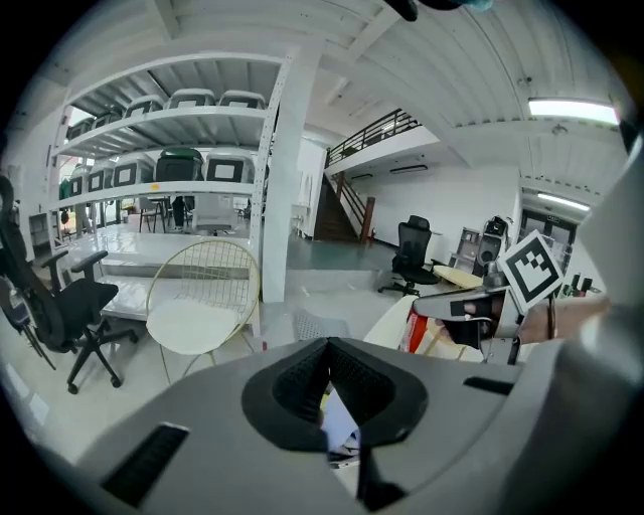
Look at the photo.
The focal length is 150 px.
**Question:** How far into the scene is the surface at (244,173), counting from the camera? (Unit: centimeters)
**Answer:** 77.5 cm

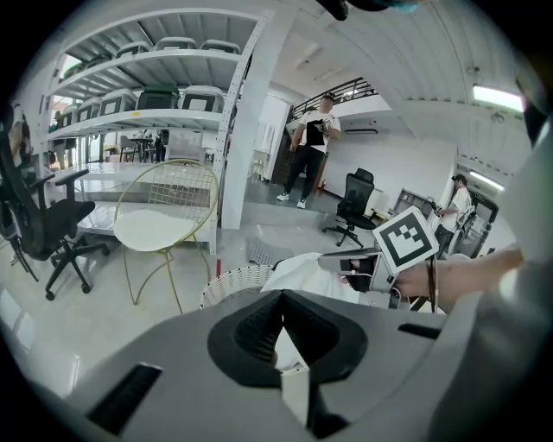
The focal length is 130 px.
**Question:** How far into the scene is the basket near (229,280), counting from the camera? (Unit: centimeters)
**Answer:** 45.9 cm

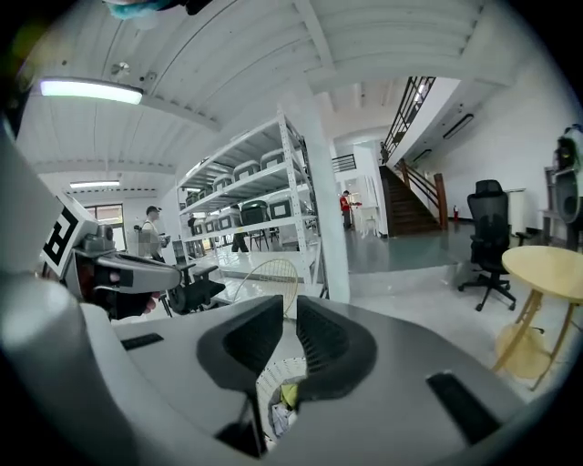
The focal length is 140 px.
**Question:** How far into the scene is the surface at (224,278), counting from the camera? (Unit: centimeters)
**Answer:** 232.9 cm

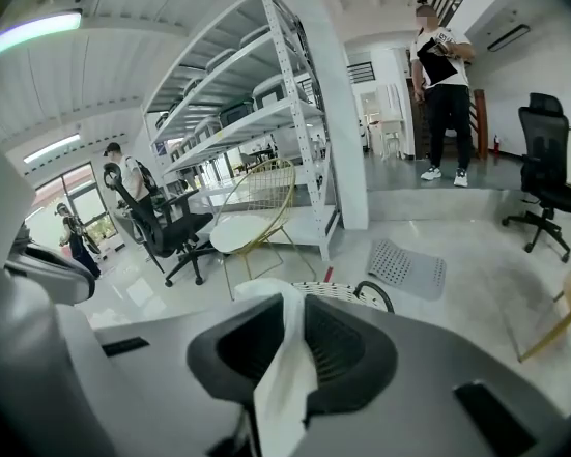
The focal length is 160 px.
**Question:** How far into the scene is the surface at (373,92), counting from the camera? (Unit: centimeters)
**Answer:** 434.8 cm

